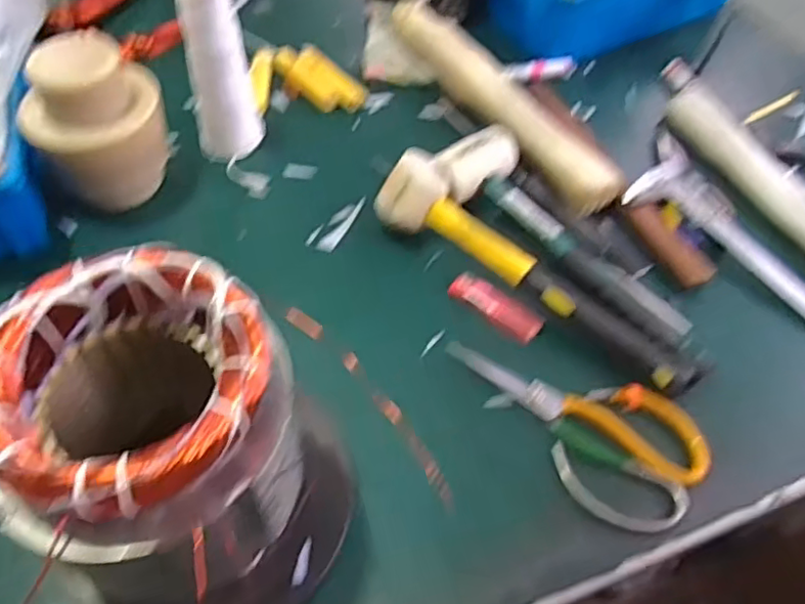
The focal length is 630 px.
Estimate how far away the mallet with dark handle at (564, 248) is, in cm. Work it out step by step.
Endpoints: (469, 134), (674, 347)
Real size ≈ 24.1 cm
Size in the image = √((674 − 469)² + (347 − 134)²) = 296 px
Distance = focal length × real size ÷ size in the image = 630 × 24.1 ÷ 296 = 51.3 cm
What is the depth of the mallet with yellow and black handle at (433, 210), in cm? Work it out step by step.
Endpoints: (387, 173), (678, 395)
Real size ≈ 28.7 cm
Size in the image = √((678 − 387)² + (395 − 173)²) = 366 px
Distance = focal length × real size ÷ size in the image = 630 × 28.7 ÷ 366 = 49.4 cm
